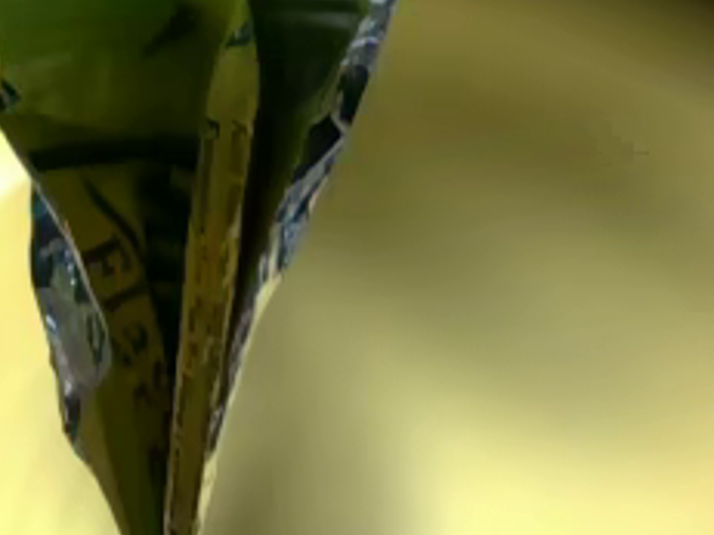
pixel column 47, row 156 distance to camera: 9 centimetres
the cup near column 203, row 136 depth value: not in this picture
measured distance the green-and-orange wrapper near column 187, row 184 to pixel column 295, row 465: 8 centimetres
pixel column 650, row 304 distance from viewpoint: 15 centimetres
